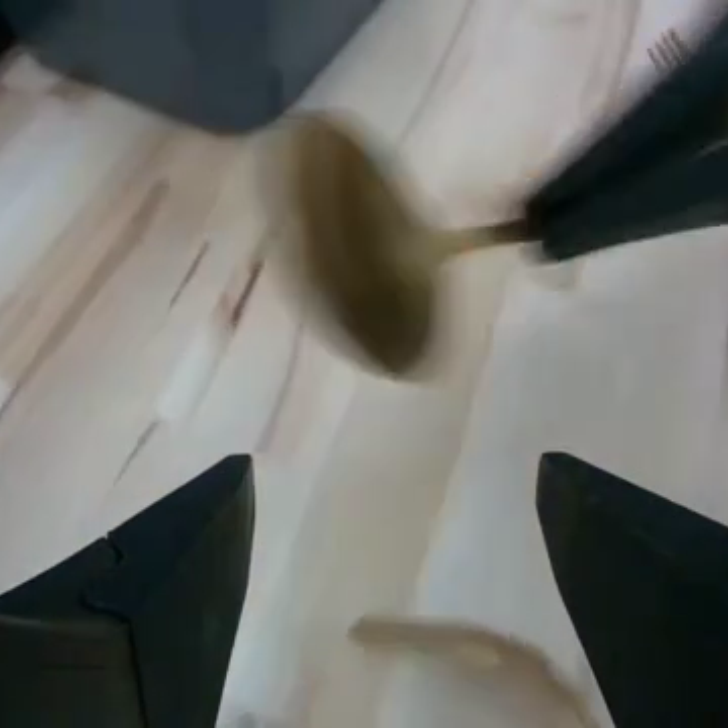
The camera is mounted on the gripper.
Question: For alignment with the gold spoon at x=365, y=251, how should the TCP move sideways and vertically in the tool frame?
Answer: left: 0.5 cm and up: 3.4 cm

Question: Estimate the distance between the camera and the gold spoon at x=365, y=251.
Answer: about 12.5 cm

